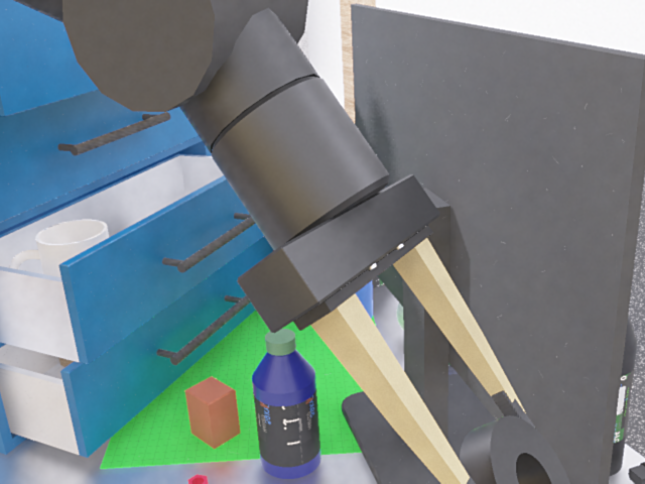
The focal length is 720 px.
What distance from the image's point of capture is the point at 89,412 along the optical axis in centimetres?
75.4

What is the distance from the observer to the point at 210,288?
0.938 metres

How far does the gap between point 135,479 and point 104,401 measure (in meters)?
0.089

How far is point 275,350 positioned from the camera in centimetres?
70.0

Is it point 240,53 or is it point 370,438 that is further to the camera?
point 370,438

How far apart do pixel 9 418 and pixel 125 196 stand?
328 mm

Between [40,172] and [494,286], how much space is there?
1.631 ft

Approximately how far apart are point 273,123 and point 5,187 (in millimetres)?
497

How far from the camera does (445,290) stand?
15.96 inches

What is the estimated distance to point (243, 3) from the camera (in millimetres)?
346

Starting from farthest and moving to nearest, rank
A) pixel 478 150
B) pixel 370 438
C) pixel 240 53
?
pixel 370 438 > pixel 478 150 > pixel 240 53

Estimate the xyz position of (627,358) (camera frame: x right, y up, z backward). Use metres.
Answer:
(0.279, -0.107, -0.675)

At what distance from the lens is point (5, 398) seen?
79.0cm

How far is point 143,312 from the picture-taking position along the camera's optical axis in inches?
30.34

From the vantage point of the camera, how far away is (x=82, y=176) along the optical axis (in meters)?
0.835

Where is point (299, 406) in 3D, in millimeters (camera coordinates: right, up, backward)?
(-22, -161, -708)

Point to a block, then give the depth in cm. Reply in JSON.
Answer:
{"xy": [213, 411], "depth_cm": 77.0}

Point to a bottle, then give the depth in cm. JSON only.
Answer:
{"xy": [286, 409], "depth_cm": 70.5}
